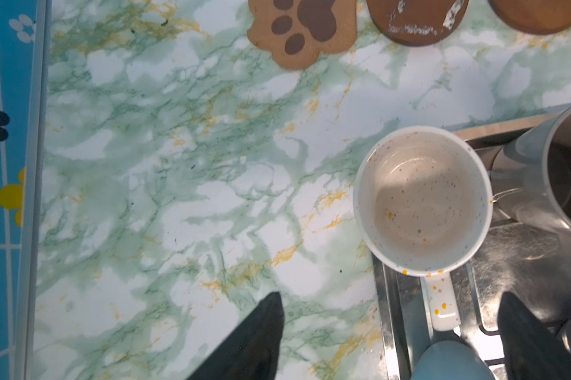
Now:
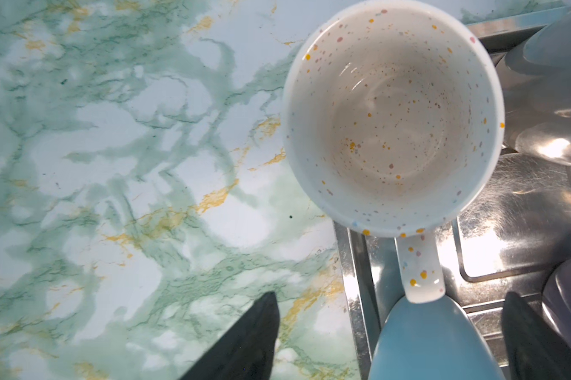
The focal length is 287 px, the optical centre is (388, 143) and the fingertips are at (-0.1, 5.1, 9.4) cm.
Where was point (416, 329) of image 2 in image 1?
[441, 366]
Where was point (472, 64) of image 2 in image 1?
[470, 162]
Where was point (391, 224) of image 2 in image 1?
[421, 267]
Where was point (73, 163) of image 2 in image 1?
[189, 224]
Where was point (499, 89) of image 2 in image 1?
[487, 179]
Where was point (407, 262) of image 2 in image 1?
[432, 297]
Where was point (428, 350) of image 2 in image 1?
[449, 379]
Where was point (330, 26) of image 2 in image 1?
[383, 142]
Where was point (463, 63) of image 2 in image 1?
[465, 161]
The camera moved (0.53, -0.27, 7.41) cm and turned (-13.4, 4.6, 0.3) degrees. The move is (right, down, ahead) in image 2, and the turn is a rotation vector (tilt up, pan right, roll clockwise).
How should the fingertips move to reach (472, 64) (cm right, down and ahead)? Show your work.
Match in image 1: (470, 162)
Lens distortion: small, but non-square pixels can throw off triangulation
Depth ≈ 12.0 cm
Right of the camera ≈ 3.5 cm
Down from the camera ≈ -3.1 cm
From the fingertips = (right, down, depth) − fingertips = (3.5, -3.1, 12.0) − (-0.1, 5.1, 9.4) = (3.6, -8.2, 2.6) cm
If I closed now, would that point be between the fingertips? no
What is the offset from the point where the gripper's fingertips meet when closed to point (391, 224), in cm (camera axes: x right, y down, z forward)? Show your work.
Match in image 1: (421, 267)
Lens distortion: small, but non-square pixels can throw off triangulation
Depth ≈ 12.0 cm
Right of the camera ≈ 0.2 cm
Down from the camera ≈ 3.2 cm
From the fingertips = (right, down, depth) − fingertips = (0.2, 3.2, 12.0) − (-0.1, 5.1, 9.4) = (0.3, -1.9, 2.6) cm
If I closed now, would that point be between the fingertips? no
